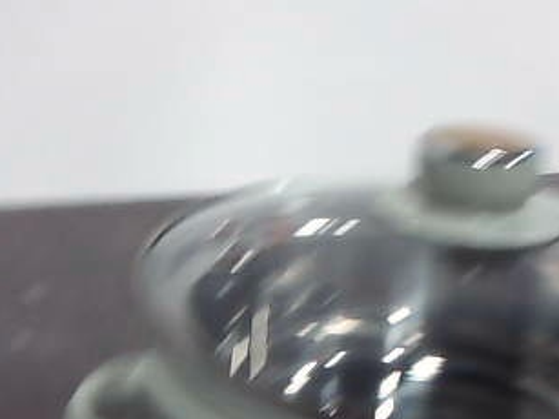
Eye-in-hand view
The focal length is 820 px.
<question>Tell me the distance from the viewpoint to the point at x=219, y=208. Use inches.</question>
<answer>Close to 14.8 in.</answer>
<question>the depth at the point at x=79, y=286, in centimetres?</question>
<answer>About 62.3 cm from the camera.</answer>
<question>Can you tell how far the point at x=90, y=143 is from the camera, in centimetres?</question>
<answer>That's 80.9 cm.</answer>
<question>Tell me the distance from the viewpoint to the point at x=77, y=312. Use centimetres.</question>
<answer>Maybe 58.3 cm.</answer>
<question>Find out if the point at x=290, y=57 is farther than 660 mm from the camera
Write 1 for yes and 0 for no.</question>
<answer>1</answer>
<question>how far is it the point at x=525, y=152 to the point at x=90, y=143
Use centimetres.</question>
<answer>Estimated: 58.5 cm.</answer>
